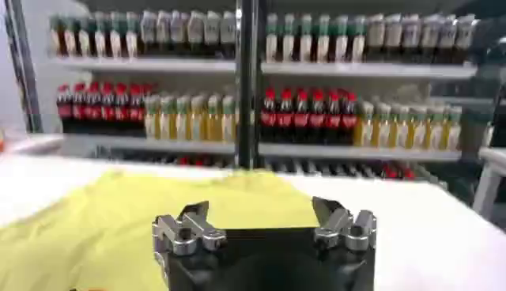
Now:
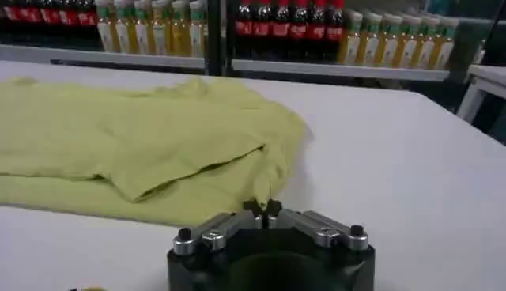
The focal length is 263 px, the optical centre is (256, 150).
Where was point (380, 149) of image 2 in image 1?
[410, 246]
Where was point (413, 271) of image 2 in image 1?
out of view
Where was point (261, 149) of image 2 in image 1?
hidden
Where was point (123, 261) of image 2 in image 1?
out of view
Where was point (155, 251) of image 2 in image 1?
out of view
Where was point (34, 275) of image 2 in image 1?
out of view
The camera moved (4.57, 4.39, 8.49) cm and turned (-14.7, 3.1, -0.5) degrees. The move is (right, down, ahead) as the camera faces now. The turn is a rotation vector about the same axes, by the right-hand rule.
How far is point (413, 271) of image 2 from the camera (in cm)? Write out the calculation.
In image 1: out of view, so can't triangulate
Estimated depth ≈ 18.7 cm
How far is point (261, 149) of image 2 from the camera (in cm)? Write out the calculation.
In image 1: hidden, so can't triangulate
Estimated depth ≈ 31.5 cm
